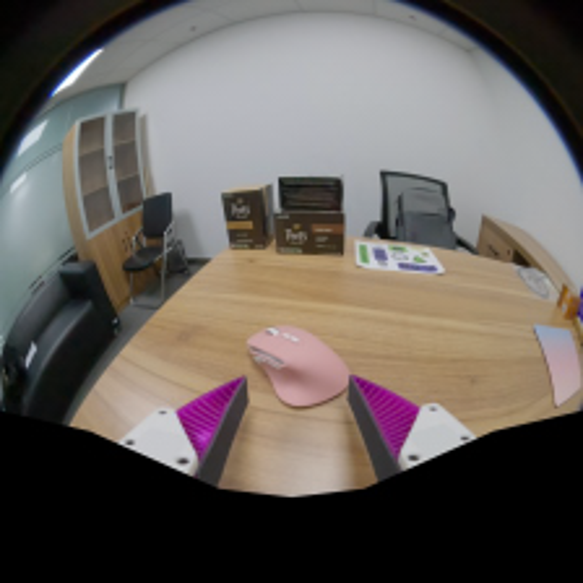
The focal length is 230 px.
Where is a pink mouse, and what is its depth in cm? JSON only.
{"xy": [303, 370], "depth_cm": 21.3}
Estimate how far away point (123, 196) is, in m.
1.569
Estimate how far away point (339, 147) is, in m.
1.347
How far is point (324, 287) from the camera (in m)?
0.389
